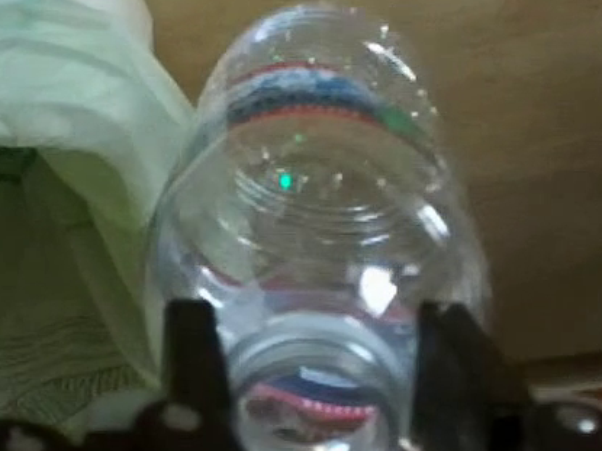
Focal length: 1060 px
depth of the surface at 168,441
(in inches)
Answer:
4.7 in
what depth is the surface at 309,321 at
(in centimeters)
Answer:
17.6 cm
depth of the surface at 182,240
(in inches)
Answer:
7.6 in
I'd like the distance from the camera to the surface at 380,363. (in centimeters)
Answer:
17.4 cm
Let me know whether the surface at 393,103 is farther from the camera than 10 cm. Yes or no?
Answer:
yes
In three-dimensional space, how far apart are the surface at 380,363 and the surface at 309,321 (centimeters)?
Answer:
1.3 cm
